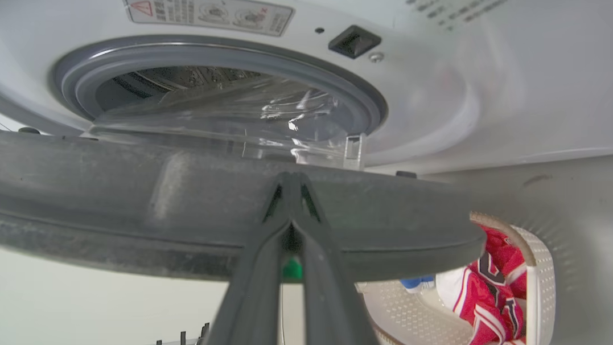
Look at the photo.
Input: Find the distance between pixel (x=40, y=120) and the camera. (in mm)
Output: Close to 285 millimeters.
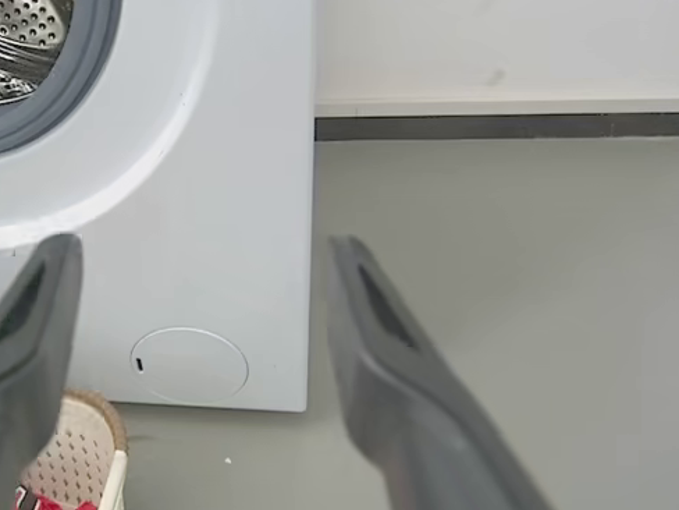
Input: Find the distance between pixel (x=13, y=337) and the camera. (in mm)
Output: Close to 86 millimeters.
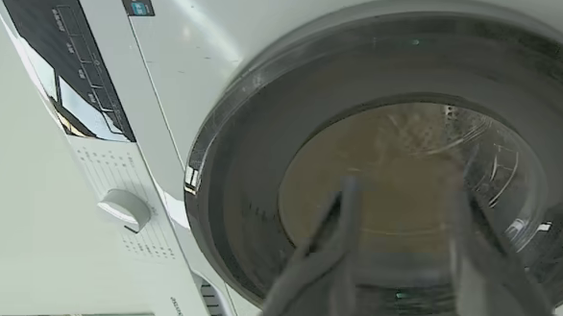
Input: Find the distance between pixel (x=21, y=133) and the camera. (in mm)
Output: Close to 1426 millimeters.
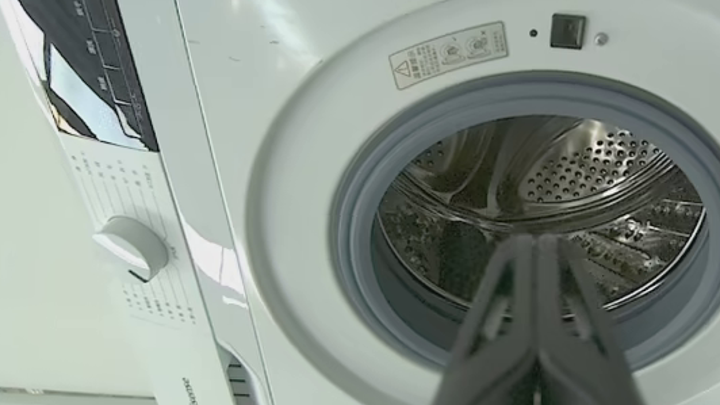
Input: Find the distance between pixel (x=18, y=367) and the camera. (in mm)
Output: Close to 1861 millimeters.
